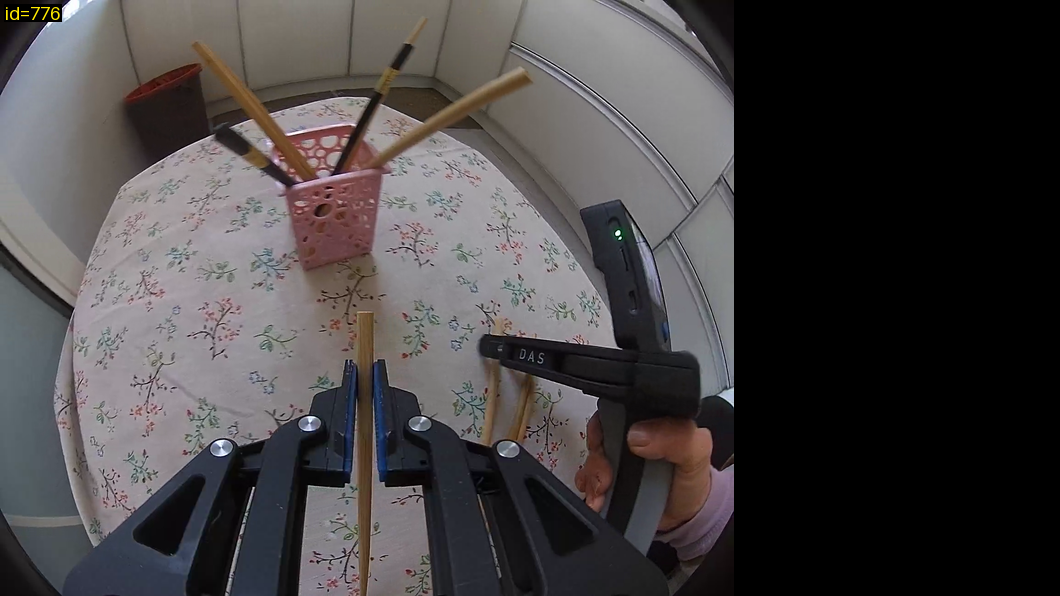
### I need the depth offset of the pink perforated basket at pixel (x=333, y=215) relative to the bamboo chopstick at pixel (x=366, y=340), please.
7.7 cm farther.

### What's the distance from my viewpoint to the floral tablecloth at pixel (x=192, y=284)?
Estimated at 23.5 cm.

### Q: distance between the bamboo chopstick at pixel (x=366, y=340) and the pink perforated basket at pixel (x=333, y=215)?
Roughly 11.2 cm in a straight line.

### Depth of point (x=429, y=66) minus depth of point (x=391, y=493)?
Point (x=429, y=66) sits 72.9 cm further back.

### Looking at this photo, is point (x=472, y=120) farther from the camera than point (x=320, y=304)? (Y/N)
Y.

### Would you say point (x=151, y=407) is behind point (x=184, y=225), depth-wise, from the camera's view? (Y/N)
N.

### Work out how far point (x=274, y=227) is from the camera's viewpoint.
27.1 cm, roughly.

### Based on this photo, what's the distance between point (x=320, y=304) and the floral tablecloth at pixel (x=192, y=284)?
That's roughly 12.9 cm.

